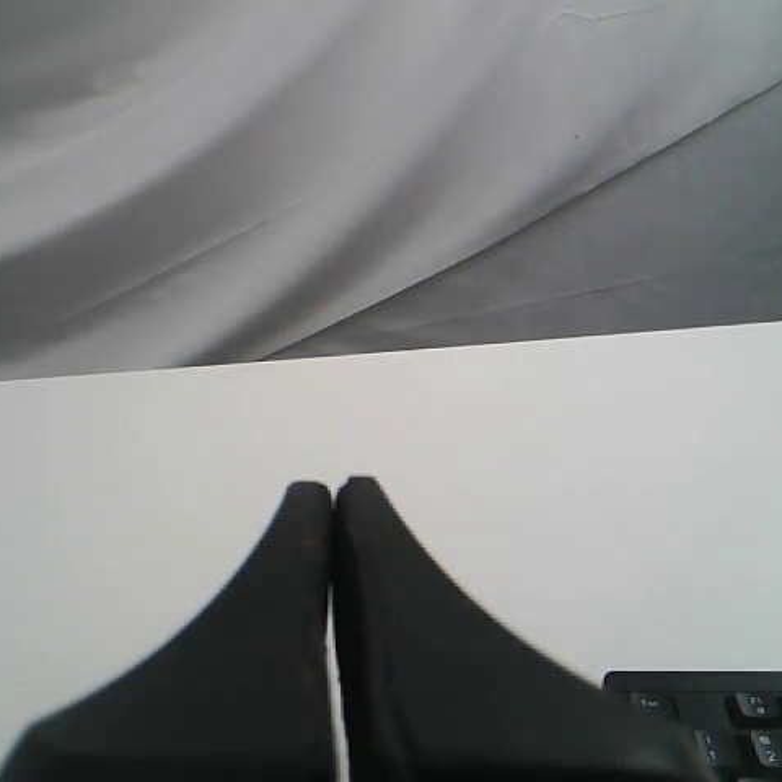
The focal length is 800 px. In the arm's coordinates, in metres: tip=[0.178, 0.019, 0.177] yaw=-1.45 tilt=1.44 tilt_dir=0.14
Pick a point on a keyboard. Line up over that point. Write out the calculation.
Keyboard: pixel (760, 725)
Where the gripper would land: below the image
Gap right in the image ≈ 0.130 m
Gap up in the image ≈ 0.097 m
Image right, in the arm's axes = (cos(yaw), sin(yaw)) = (cos(-1.45), sin(-1.45)) = (0.121, -0.993)
Image up, in the arm's axes = (-sin(yaw), cos(yaw)) = (0.993, 0.121)
Move = gap right · image right + gap up · image up = 0.130 · (0.121, -0.993) + 0.097 · (0.993, 0.121) = (0.112, -0.117) m
Goal = tip + move = (0.178, 0.019) + (0.112, -0.117) = (0.290, -0.098) m
Distance to move = √(0.112² + (-0.117)²) = 0.162 m
Already lined up (within 0.02 m)? 0.162 ≥ 0.02, so no
